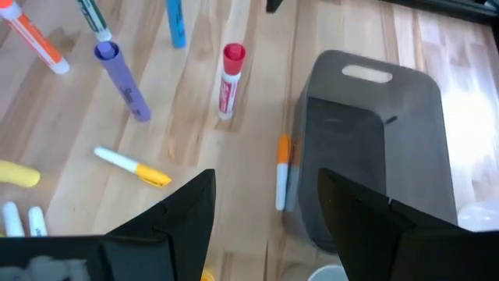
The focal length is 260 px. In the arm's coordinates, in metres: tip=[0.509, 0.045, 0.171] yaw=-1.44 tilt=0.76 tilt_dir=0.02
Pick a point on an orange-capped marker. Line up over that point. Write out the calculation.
Orange-capped marker: pixel (282, 169)
Where the gripper would land: (241, 220)
Gap right in the image ≈ 0.046 m
Gap up in the image ≈ 0.055 m
Image right, in the arm's axes = (cos(yaw), sin(yaw)) = (cos(-1.44), sin(-1.44)) = (0.130, -0.991)
Image up, in the arm's axes = (-sin(yaw), cos(yaw)) = (0.991, 0.130)
Move = gap right × image right + gap up × image up = 0.046 × (0.130, -0.991) + 0.055 × (0.991, 0.130) = (0.060, -0.038) m
New position = tip + move = (0.509, 0.045) + (0.060, -0.038) = (0.569, 0.007) m
Length of the move = √(0.060² + (-0.038)²) = 0.071 m
Lined up before moving (within 0.02 m)? 0.071 ≥ 0.02, so no
